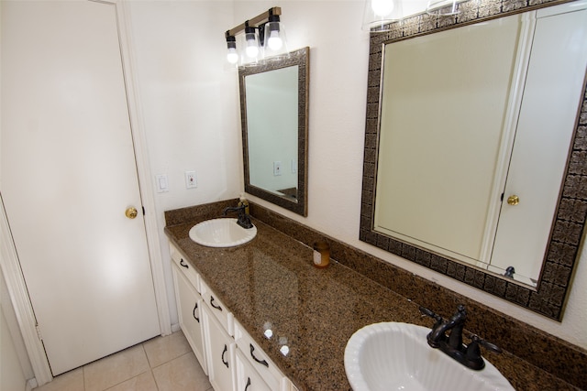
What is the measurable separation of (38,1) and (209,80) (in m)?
0.86

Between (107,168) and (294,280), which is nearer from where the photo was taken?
(294,280)

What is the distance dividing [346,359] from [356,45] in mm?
1137

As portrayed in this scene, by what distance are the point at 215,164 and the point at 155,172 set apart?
15.4 inches

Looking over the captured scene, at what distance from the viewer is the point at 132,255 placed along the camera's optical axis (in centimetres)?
189

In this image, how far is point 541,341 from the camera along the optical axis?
0.82 meters

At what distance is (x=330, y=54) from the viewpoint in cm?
129

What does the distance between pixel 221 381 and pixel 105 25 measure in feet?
6.43

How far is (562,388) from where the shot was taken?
0.77 metres

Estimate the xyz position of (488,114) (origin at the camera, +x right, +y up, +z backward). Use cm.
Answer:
(58, 24, -86)

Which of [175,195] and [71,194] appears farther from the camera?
[175,195]

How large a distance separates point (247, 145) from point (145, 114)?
2.07 ft

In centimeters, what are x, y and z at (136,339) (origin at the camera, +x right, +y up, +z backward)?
(-109, -100, -202)

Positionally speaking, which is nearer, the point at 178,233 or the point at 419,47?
the point at 419,47

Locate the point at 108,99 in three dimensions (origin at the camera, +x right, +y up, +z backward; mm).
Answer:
(-1025, 534, -1622)

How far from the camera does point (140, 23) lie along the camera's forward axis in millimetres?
1622

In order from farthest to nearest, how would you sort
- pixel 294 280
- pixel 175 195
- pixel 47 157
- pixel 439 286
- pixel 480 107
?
pixel 175 195 > pixel 47 157 > pixel 294 280 > pixel 439 286 > pixel 480 107

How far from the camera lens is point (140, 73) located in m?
1.67

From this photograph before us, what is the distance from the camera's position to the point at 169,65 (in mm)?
1750

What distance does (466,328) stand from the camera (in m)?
0.98

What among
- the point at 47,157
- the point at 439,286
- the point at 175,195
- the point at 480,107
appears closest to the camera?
the point at 480,107

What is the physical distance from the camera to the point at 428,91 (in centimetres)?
100

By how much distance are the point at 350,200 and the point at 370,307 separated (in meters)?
0.47
